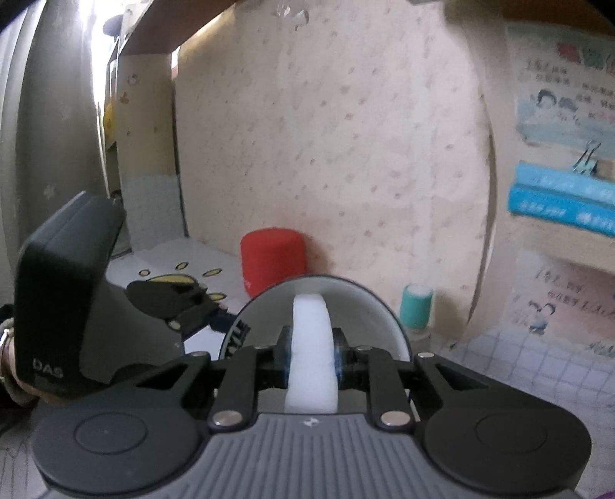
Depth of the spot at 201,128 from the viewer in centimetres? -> Around 44.2 centimetres.
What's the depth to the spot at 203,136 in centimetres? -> Around 44.7 centimetres.
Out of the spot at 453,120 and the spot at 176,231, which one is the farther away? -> The spot at 176,231.
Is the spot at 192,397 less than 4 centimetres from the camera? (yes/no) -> No.
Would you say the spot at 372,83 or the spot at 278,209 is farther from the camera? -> The spot at 278,209.
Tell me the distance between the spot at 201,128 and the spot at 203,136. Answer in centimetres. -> Around 1.5 centimetres.
